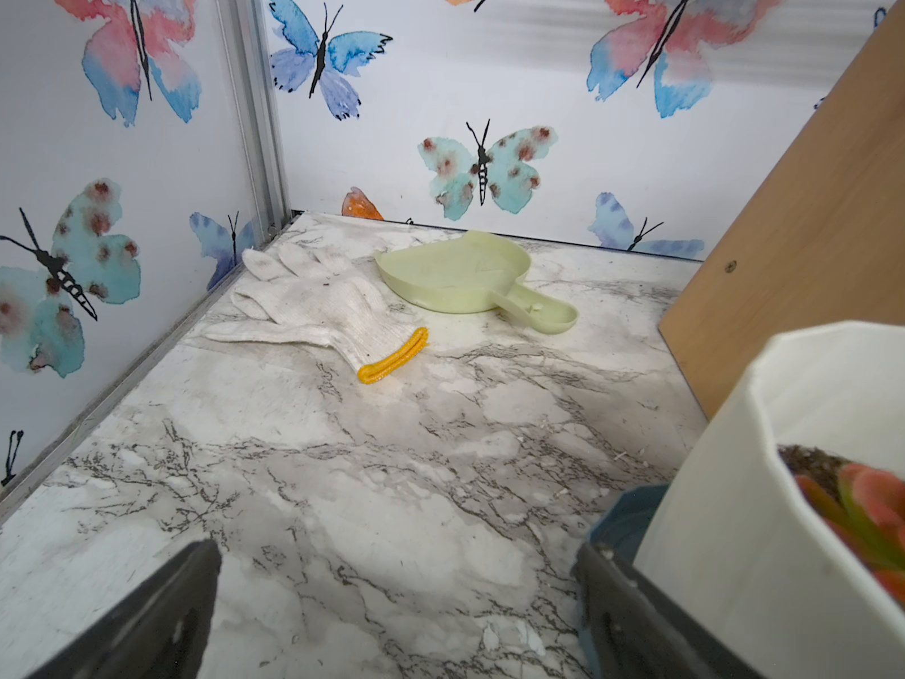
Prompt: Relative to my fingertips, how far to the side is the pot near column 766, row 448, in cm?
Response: right 8.7 centimetres

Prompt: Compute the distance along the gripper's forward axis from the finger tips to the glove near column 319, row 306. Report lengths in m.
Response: 0.225 metres

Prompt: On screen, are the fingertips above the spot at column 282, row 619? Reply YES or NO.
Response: YES

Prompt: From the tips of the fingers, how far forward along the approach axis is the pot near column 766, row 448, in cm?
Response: 0.7 centimetres

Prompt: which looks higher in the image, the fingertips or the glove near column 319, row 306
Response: the glove near column 319, row 306

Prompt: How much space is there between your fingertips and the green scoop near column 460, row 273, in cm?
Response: 31.3 centimetres

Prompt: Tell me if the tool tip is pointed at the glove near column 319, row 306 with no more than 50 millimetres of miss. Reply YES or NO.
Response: NO

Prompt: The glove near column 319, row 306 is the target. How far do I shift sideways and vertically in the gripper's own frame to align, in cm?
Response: left 6.2 centimetres / down 2.4 centimetres

